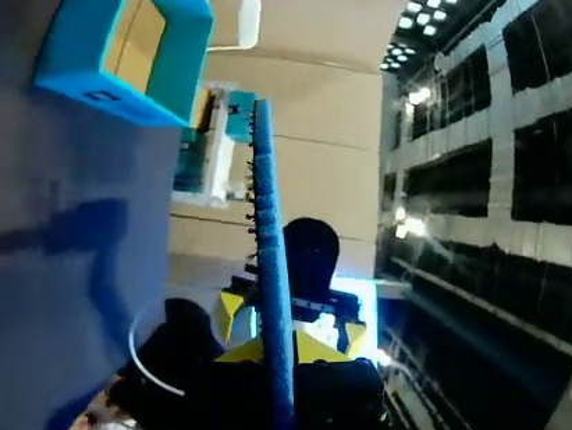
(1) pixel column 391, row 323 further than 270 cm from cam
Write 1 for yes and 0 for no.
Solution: 1
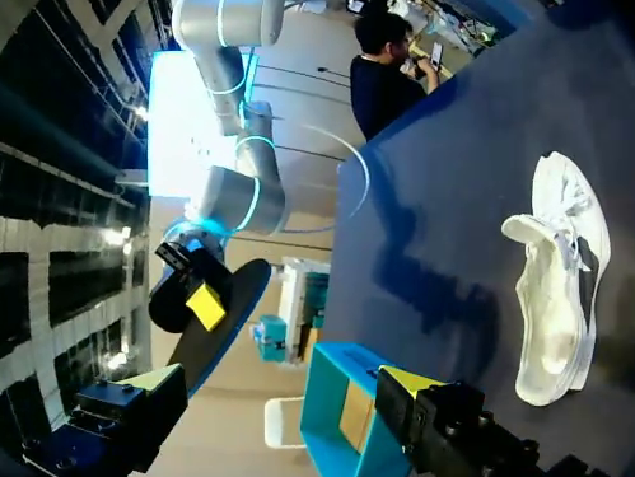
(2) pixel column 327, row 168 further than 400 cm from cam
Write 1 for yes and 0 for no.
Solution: 0
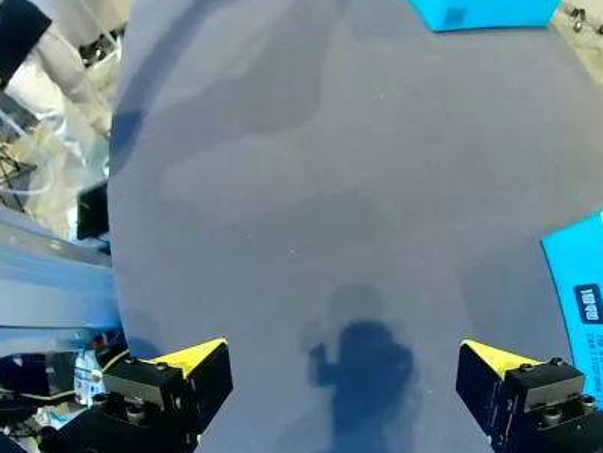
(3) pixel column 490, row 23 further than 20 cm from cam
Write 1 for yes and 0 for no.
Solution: 1
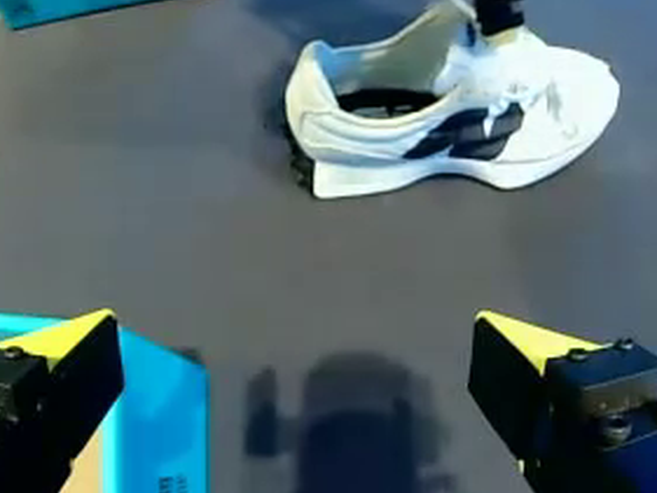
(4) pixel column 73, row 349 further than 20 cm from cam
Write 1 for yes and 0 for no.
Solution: 0
